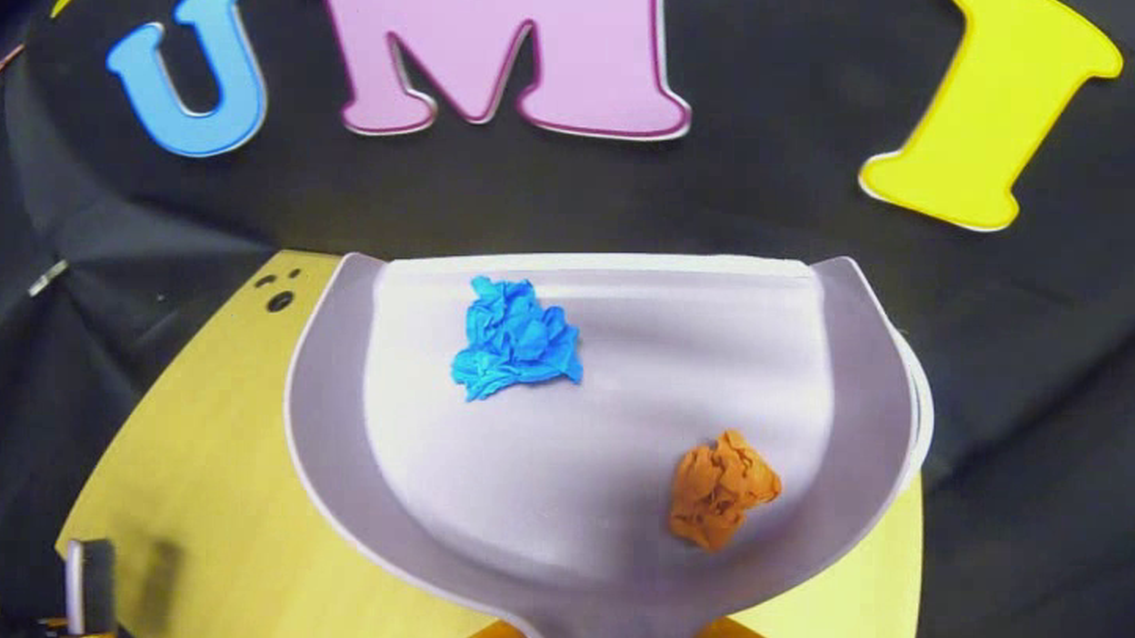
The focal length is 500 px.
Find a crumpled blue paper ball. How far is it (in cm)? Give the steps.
Position in the image: (514, 338)
Opposite edges: (465, 339), (574, 326)
Size in the image = sqrt((574 - 465)^2 + (339 - 326)^2) = 110 px
True size ≈ 3.9 cm
Distance from the camera = focal length * true size / size in the image = 500 * 3.9 / 110 = 17.7 cm
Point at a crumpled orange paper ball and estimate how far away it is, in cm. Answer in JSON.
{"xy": [720, 489], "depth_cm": 15.2}
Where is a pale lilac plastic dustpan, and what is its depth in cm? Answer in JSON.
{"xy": [609, 473], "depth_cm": 15.5}
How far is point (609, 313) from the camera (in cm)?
17.4
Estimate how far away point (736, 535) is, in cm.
14.7
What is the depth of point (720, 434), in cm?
15.8
